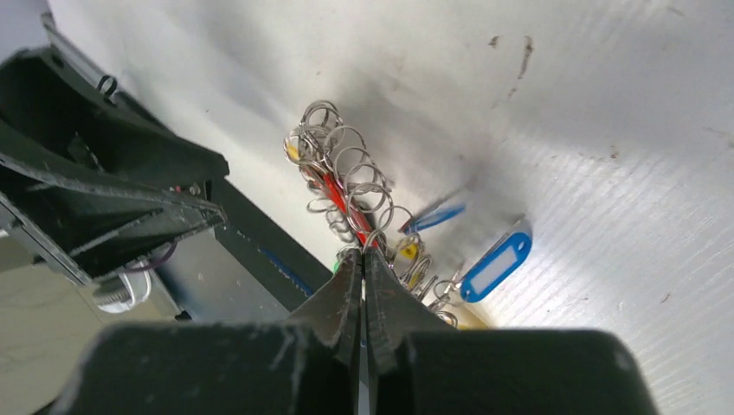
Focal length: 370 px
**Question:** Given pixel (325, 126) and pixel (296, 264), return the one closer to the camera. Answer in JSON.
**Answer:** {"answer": "pixel (325, 126)"}

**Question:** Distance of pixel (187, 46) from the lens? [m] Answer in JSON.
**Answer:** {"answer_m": 0.331}

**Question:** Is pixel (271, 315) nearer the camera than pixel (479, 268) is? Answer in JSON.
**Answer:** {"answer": false}

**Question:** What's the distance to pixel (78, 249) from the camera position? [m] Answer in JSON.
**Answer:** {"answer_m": 0.197}

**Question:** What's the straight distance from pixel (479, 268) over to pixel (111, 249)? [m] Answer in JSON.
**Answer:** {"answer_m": 0.214}

